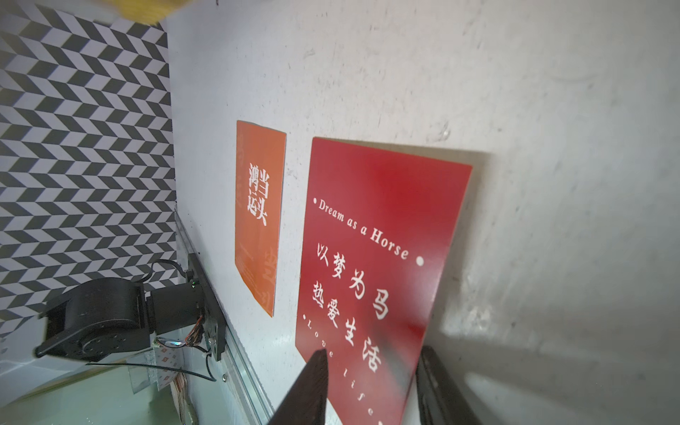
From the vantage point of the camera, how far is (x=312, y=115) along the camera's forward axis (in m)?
0.132

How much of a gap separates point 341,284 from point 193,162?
338 mm

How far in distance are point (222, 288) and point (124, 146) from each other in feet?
1.346

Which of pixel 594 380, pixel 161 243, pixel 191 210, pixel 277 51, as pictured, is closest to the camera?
pixel 594 380

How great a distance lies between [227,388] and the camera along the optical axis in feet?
1.024

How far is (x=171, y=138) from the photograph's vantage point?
0.514 metres

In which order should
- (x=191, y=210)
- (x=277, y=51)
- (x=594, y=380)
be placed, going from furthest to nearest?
(x=191, y=210)
(x=277, y=51)
(x=594, y=380)

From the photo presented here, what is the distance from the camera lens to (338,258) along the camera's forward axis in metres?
0.120

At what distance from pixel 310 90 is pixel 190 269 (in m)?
0.397

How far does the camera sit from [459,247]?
0.265ft

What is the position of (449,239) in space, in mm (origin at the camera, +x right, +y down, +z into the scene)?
(32, 6, 78)

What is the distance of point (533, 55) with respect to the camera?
0.206 feet

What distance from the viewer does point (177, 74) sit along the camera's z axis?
36.8 cm

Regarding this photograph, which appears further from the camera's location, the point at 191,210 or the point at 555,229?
the point at 191,210

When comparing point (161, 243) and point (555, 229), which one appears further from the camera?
point (161, 243)

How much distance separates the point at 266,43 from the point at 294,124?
0.208 feet

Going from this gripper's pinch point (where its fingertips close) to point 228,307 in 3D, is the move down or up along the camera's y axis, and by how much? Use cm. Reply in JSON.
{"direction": "down", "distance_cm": 4.5}

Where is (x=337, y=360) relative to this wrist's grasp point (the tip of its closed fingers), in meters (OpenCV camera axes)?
(-0.012, 0.019, 0.032)

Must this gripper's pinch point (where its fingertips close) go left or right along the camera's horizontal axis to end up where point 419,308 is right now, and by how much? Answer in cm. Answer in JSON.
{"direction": "right", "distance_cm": 2.0}

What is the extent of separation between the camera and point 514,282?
0.231 ft

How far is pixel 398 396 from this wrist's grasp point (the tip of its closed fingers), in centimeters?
2.3

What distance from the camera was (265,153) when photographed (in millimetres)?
175

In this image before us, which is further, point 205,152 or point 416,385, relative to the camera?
point 205,152

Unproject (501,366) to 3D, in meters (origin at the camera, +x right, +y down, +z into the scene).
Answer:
(0.047, 0.043, 0.075)

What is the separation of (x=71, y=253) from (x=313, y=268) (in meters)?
0.645

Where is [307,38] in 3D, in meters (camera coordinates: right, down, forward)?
(-0.023, -0.091, 0.128)

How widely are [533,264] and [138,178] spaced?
2.204 feet
